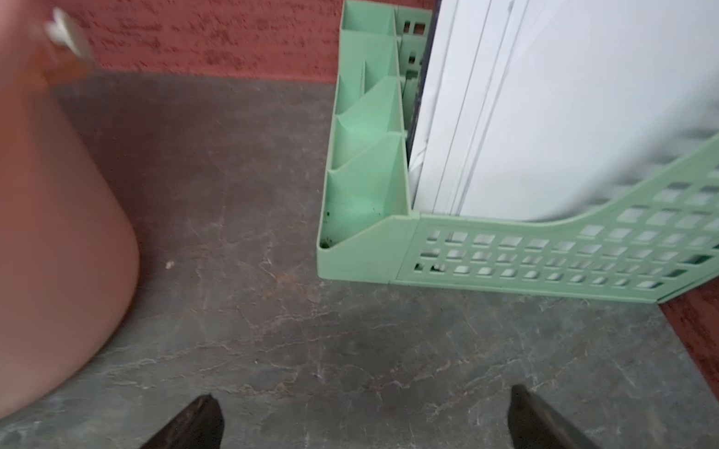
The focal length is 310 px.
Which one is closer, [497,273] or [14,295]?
[14,295]

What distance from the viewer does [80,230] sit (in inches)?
7.10

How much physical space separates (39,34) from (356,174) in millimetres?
207

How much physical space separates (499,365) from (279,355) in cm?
17.3

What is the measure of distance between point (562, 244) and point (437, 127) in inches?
5.02

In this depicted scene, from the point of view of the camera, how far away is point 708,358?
0.27 metres

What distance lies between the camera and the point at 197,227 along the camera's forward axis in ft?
0.95

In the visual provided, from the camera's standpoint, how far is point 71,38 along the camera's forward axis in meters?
0.14

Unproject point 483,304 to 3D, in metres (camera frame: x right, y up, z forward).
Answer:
(0.111, -0.067, 0.273)

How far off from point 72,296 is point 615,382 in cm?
38.9

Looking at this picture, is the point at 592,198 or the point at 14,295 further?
the point at 592,198

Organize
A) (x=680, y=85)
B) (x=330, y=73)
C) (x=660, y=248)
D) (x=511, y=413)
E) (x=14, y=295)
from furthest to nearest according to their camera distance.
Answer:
(x=330, y=73) > (x=660, y=248) > (x=680, y=85) > (x=14, y=295) > (x=511, y=413)

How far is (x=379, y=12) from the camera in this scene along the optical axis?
40.7 centimetres

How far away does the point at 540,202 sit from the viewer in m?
0.23

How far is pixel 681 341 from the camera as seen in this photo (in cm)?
27.6

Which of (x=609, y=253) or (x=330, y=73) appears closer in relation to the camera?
(x=609, y=253)

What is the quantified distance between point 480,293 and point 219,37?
1.440 ft

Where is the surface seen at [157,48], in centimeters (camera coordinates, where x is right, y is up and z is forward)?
(-27.0, 22.0, 42.6)

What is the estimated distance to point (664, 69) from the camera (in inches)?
7.02

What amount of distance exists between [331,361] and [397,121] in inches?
7.74

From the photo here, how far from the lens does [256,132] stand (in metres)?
0.37

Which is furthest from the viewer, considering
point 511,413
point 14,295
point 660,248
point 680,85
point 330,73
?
point 330,73

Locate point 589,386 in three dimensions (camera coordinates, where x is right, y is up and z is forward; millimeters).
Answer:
(183, -120, 240)
